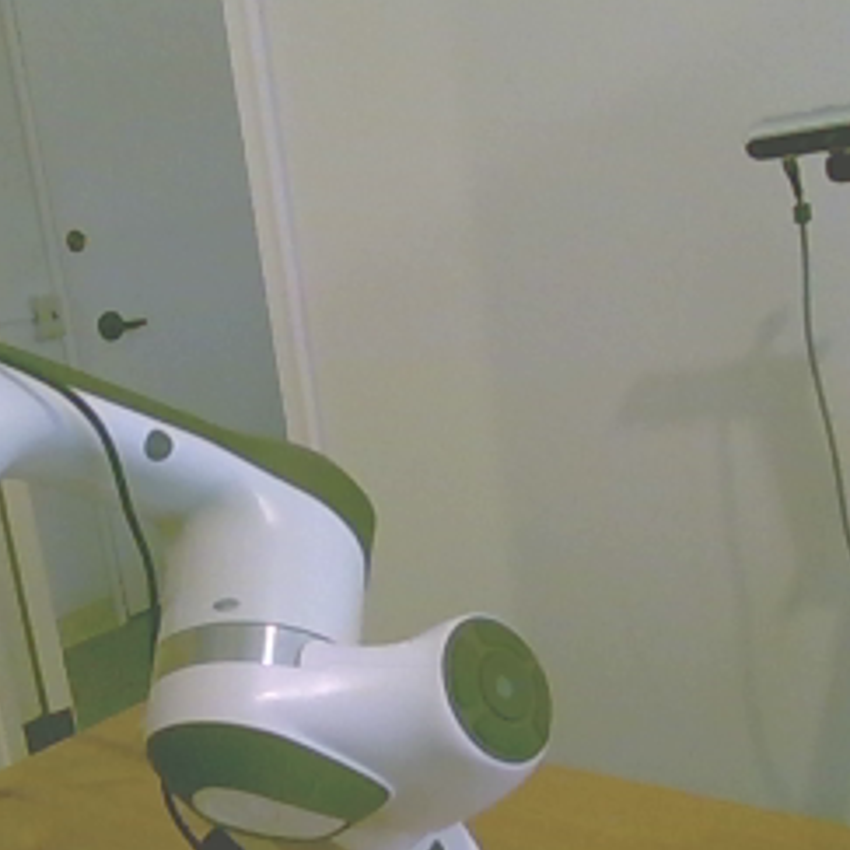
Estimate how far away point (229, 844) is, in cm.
81.4
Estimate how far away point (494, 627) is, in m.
0.626
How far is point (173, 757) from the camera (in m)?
0.595
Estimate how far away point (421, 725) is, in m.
0.594
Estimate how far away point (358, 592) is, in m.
0.649
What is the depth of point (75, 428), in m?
0.573
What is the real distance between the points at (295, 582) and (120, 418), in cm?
10.6
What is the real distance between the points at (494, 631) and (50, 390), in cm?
22.0
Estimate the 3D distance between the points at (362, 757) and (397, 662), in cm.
4.4
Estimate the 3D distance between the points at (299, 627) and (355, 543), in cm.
6.3
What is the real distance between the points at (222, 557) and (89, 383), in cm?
9.9
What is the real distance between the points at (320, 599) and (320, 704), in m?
0.053
